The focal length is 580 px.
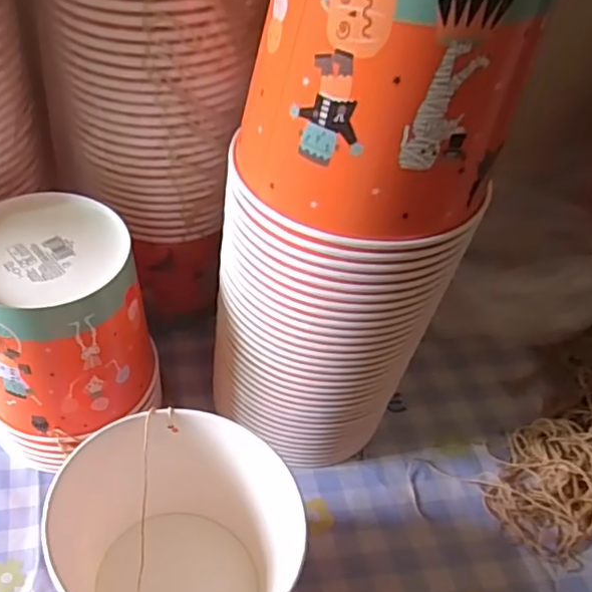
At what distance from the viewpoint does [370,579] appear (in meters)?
0.460

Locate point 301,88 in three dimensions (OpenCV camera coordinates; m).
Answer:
(-0.003, -0.098, 0.338)

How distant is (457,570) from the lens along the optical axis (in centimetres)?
47.9

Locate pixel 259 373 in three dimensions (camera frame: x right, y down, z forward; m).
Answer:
(-0.032, 0.067, 0.472)

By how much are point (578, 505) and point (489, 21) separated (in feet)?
1.310

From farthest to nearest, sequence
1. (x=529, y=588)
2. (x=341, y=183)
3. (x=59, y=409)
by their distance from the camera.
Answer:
(x=529, y=588) → (x=59, y=409) → (x=341, y=183)

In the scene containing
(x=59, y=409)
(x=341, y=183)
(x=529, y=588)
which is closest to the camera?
(x=341, y=183)

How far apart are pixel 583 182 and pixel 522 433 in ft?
0.969

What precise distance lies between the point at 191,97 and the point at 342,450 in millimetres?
315

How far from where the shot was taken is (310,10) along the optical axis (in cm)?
32.3

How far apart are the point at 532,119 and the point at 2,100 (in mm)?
564

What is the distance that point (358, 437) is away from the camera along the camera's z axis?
0.540 metres

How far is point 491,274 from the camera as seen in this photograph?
2.016 feet

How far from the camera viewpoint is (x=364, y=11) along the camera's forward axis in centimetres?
30.9

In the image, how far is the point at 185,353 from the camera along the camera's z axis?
615mm

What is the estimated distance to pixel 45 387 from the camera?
0.412m

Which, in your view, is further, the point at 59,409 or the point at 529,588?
the point at 529,588

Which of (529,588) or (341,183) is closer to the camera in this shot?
(341,183)

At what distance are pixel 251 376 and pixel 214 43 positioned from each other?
23.7 cm

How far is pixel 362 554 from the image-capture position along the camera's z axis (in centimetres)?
47.8

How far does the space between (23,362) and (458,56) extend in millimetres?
315

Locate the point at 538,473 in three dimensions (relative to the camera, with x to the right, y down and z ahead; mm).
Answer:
(211, 167, 551)
